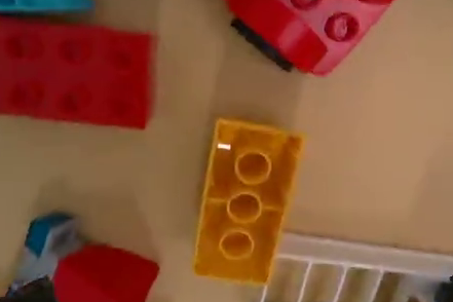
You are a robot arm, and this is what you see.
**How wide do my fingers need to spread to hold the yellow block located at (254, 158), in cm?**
3.2 cm.

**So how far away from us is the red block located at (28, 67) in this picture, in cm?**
13.4 cm.

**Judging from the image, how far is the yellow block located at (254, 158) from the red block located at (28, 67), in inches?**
3.3 in.

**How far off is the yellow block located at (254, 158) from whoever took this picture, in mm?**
150 mm.

